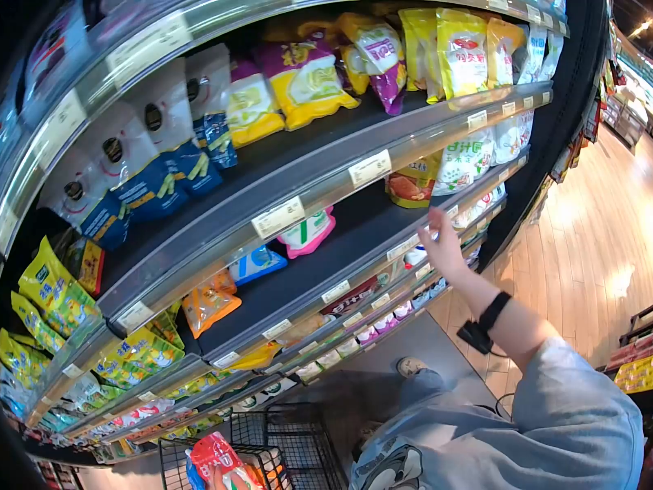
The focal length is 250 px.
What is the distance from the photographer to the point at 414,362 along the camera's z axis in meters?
1.249

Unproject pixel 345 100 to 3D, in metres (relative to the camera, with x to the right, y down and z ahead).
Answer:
(0.027, -0.249, 0.381)

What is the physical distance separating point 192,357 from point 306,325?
0.344 m

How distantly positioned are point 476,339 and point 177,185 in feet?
1.761

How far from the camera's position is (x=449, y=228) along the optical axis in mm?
407

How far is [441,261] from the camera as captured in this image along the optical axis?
391 mm

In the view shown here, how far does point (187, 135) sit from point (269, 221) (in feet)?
0.527

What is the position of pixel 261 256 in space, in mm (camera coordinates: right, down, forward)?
(-145, 26, 550)

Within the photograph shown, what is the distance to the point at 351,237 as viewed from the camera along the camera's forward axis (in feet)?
1.978

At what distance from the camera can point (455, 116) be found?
349mm

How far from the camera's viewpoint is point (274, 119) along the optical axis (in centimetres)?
39.4

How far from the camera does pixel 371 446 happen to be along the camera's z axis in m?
0.357

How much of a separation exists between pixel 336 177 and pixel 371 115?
0.201 metres

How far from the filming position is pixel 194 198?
0.339 metres

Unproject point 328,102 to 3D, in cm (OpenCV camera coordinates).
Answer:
(-0.2, -23.9, 37.5)

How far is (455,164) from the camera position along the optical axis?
0.511 m
